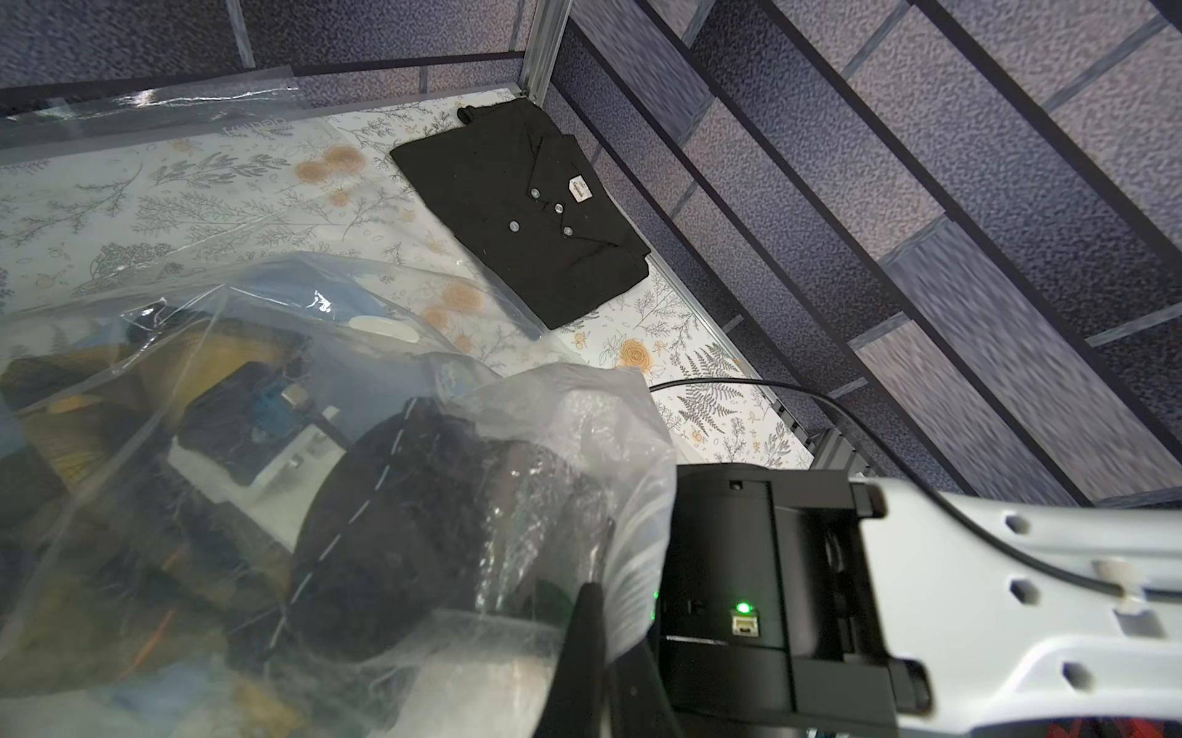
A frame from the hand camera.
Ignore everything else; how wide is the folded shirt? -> Roughly 31.3 cm.
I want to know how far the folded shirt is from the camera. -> 53.9 cm, roughly.
